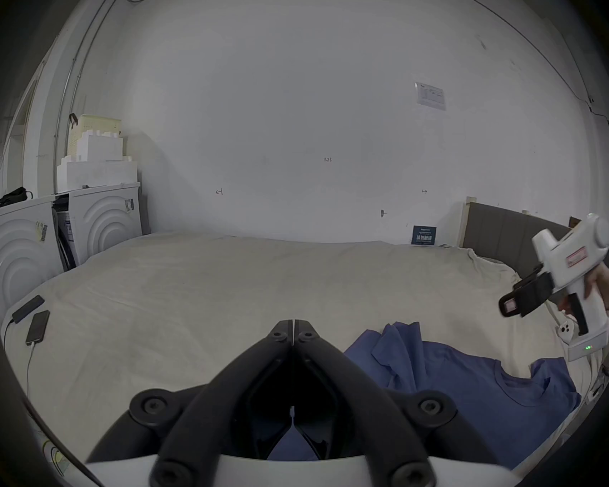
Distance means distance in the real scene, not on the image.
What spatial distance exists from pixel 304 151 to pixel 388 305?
0.891 metres

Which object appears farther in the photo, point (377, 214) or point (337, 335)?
point (377, 214)

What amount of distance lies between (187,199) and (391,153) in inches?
50.76

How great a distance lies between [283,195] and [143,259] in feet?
2.607

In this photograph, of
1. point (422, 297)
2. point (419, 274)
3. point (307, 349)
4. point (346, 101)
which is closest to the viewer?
point (307, 349)

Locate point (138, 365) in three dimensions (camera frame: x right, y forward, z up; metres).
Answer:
(-0.304, 0.247, -0.236)

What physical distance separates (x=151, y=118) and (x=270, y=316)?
1562mm

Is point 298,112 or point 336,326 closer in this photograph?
point 336,326

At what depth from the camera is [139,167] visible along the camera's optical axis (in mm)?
1087

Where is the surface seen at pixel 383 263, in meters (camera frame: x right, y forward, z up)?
(0.336, 0.818, -0.086)

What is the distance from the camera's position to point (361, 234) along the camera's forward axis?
116.5 cm

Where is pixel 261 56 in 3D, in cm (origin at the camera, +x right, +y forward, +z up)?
(-24.9, 86.5, 114.8)

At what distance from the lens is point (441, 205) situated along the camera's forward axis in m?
1.090

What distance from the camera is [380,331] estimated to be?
427mm

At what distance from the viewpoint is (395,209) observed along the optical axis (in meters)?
1.115

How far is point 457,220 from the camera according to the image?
43.60 inches

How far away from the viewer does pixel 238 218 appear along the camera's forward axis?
1169 mm

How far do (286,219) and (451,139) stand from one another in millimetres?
1190

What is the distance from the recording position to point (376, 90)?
914 mm

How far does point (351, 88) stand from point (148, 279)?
1350 millimetres

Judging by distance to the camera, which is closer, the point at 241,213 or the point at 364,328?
the point at 364,328

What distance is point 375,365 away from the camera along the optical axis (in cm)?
32.9

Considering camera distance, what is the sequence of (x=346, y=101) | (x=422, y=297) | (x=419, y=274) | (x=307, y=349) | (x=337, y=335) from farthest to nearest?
(x=346, y=101) → (x=419, y=274) → (x=422, y=297) → (x=337, y=335) → (x=307, y=349)
